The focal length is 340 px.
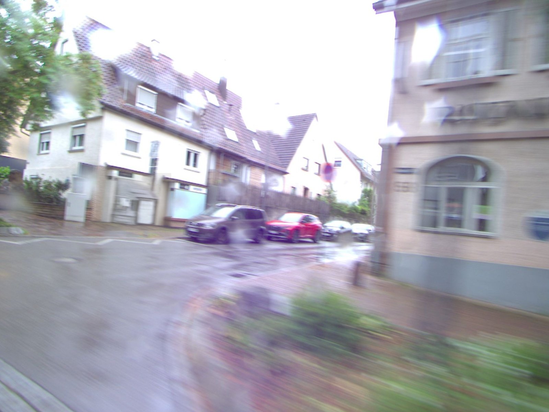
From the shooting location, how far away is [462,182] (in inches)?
110

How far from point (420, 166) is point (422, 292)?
2887 millimetres

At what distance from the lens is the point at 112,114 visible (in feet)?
53.7

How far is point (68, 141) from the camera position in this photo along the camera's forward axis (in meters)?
17.9

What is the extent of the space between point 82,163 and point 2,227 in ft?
27.3

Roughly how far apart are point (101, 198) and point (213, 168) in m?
7.91

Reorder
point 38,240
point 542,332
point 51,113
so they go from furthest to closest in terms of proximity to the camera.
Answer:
point 51,113 > point 38,240 > point 542,332

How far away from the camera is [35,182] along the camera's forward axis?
1632cm

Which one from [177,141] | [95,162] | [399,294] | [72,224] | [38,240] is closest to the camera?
[399,294]

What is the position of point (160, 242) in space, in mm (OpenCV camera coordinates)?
(-4199, 1292, 12124)

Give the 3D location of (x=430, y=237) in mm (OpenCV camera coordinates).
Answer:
(3663, 726, 8238)

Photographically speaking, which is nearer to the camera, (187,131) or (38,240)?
(38,240)

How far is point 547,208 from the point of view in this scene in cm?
726

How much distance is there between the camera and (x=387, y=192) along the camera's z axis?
28.9 ft

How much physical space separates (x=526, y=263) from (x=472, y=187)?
189cm

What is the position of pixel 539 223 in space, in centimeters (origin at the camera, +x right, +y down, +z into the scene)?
(542, 36, 730)

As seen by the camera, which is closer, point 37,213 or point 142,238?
point 142,238

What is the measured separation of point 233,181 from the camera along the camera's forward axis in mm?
22190

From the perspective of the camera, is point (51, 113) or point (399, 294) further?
point (51, 113)

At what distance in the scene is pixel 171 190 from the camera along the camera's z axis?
19.4 meters

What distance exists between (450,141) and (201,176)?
1987 centimetres

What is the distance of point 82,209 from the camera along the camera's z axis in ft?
49.3

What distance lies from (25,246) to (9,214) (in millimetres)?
8775
